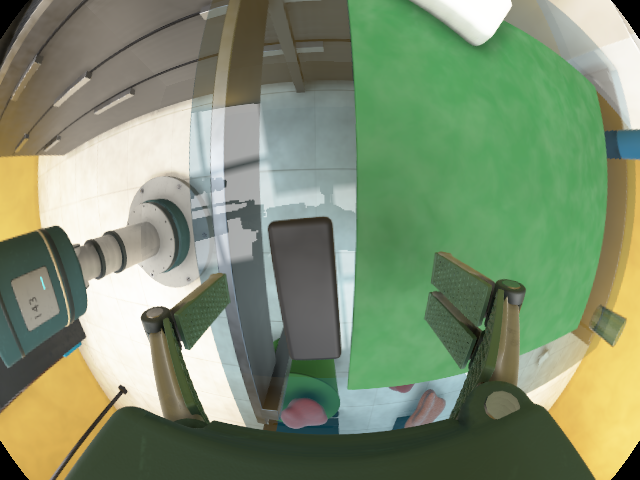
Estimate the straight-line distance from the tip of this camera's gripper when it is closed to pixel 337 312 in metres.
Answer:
0.058

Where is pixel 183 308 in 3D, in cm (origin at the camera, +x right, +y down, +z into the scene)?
(-8.0, 4.0, 11.3)

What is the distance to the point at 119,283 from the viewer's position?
3.469ft

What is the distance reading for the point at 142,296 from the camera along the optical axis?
3.493 feet

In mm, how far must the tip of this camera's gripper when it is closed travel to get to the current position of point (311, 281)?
40

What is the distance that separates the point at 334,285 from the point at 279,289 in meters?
0.053

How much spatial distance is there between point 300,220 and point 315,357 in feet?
0.494

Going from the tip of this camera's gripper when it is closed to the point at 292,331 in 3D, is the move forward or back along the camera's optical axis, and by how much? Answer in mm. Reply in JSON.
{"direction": "forward", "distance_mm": 50}

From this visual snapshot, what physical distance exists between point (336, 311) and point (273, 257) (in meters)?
0.081

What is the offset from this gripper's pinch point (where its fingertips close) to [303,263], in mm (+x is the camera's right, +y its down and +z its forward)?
(-22, -18, 33)

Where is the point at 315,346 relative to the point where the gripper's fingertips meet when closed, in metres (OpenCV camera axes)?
(-0.012, 0.075, 0.054)

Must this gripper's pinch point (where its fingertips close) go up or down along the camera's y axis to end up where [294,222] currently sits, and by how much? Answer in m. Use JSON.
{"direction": "up", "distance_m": 0.055}

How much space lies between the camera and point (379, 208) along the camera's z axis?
0.657 feet

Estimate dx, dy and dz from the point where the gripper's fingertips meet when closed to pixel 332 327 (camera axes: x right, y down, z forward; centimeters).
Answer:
(0.5, 4.9, 4.8)

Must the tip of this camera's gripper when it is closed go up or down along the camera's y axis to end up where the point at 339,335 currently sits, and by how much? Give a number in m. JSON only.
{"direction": "down", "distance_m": 0.061}

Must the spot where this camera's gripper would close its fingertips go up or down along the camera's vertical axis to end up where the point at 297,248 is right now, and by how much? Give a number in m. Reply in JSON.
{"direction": "up", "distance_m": 0.032}

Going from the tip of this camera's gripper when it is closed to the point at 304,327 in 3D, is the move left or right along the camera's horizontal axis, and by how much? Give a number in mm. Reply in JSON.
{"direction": "left", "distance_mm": 23}

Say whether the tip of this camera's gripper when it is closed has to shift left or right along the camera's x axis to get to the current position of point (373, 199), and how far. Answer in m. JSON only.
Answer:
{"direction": "right", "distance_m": 0.041}

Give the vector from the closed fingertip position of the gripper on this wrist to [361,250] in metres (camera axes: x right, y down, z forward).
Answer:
(0.031, -0.029, 0.038)

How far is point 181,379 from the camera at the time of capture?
0.203 feet
